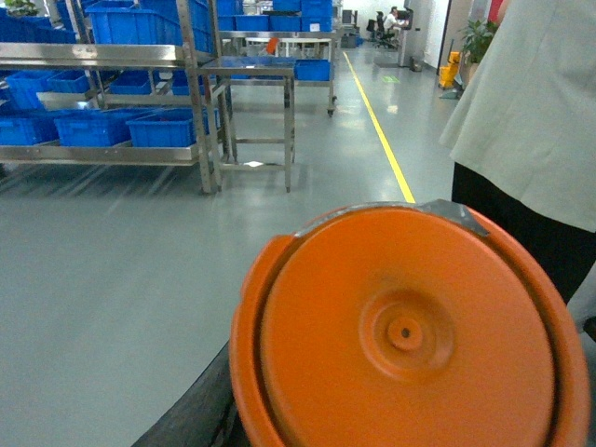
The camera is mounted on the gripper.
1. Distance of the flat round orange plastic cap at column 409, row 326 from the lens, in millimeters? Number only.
77
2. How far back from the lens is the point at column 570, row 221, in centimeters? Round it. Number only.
61
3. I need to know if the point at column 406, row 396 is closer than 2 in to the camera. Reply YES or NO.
NO
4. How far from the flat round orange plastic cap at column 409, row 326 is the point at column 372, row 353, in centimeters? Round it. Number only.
1
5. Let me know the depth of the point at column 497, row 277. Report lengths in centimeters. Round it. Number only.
7
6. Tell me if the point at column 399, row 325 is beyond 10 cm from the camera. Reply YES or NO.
NO
